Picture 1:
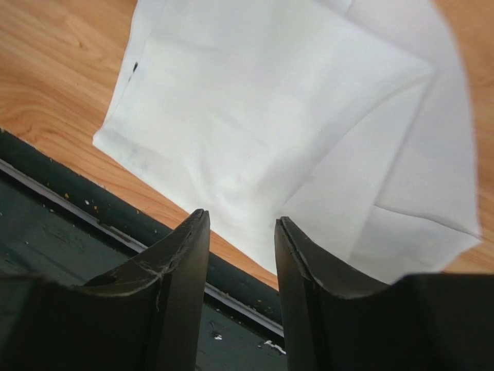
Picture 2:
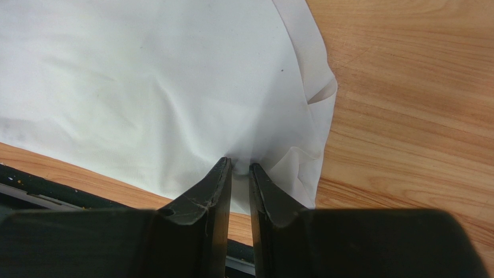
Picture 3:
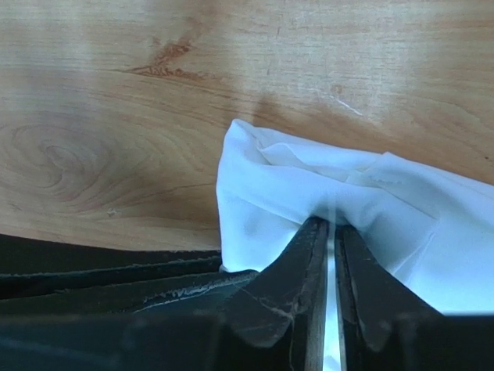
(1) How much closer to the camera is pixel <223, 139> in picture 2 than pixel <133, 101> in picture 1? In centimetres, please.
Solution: 6.0 centimeters
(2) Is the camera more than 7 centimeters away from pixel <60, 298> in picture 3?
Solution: yes
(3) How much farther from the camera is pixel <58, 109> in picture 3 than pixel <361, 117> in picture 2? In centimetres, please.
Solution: 4.9 centimeters
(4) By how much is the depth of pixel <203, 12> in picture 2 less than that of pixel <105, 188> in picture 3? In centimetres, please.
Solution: 6.9 centimeters
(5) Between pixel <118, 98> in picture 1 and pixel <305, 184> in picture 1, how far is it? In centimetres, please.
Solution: 12.8 centimeters
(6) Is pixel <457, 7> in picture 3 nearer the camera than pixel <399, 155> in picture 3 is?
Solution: yes
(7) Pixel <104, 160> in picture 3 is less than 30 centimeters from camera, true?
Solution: yes
